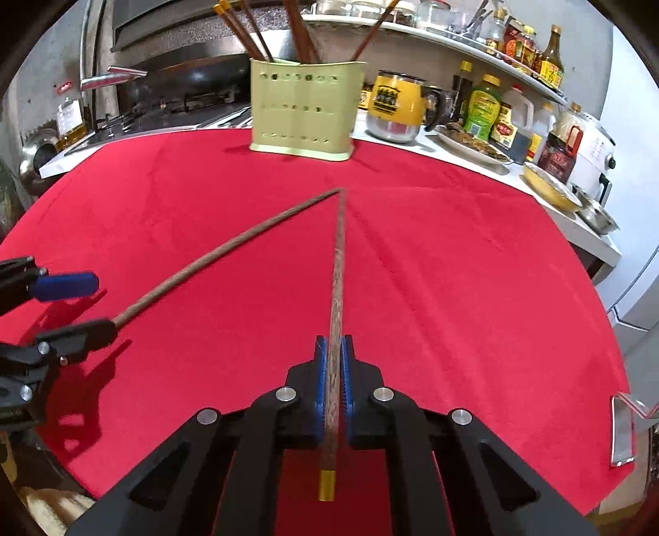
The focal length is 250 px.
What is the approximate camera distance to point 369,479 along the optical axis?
8.9 centimetres

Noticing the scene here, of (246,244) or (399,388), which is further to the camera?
(246,244)

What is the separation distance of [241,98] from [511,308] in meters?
0.780

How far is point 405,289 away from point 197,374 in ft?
0.452

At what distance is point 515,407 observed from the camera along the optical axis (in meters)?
0.114

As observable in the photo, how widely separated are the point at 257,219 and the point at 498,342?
0.207 metres

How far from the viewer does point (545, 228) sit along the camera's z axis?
0.278 metres

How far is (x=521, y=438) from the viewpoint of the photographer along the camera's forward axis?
0.099m

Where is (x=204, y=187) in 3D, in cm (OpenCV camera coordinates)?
(-13.3, -9.8, 22.9)

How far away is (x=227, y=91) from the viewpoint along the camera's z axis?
19.60 inches

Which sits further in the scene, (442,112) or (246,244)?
(442,112)

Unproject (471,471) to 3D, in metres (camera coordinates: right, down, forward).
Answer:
(0.034, 0.046, 0.041)

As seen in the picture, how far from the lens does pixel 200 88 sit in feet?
1.402

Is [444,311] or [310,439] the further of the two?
[444,311]

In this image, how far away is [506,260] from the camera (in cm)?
20.6

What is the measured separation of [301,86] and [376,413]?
1.026 feet

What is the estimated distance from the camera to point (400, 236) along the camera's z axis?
0.205 m

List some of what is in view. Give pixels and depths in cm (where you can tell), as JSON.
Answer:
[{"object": "white cooker", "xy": [593, 153]}, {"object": "red cloth", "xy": [474, 268], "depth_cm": 19.1}, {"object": "wok", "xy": [185, 78]}, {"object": "yellow mug", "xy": [393, 105], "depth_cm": 34.1}, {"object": "pale green utensil holder", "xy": [303, 109], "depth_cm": 25.1}]
